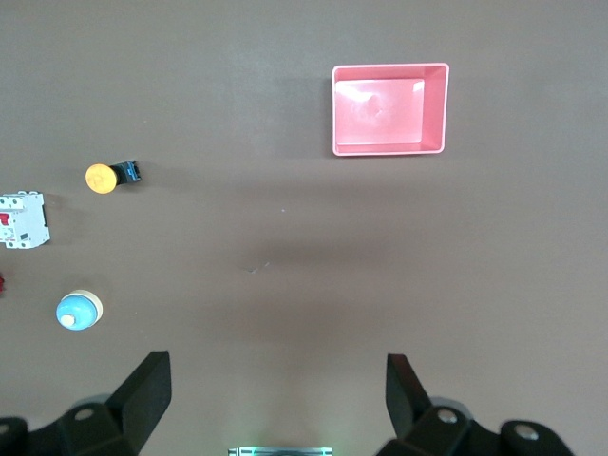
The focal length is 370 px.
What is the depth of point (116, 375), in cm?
64.2
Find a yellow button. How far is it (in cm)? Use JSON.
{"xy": [102, 180], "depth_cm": 47.4}
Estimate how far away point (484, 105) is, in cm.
53.0
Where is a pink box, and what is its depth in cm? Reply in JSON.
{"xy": [389, 106], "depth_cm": 52.7}
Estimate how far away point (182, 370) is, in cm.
64.0
